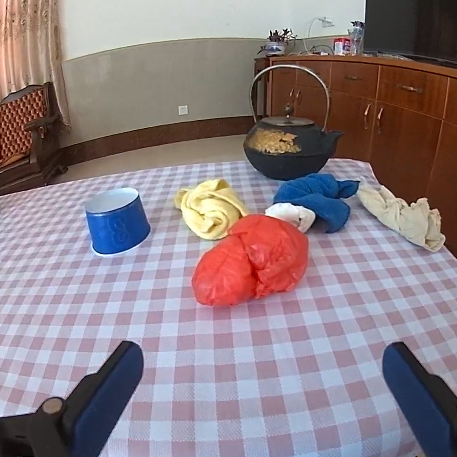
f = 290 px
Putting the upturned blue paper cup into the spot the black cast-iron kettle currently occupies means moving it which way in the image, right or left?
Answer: Right.
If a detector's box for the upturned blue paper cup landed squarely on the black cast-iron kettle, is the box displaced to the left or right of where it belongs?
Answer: Right.
